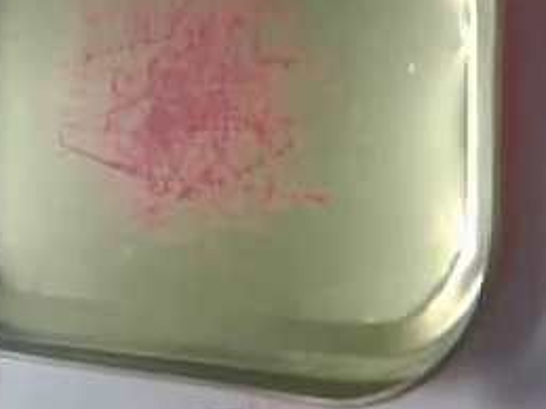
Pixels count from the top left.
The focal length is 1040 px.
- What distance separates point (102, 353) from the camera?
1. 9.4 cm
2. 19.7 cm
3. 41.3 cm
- 2
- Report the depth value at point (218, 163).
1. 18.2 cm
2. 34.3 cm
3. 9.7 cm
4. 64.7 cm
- 1
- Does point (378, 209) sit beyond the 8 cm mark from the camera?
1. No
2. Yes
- 2
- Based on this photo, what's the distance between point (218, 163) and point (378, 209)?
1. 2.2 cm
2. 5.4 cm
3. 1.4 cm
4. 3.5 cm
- 4
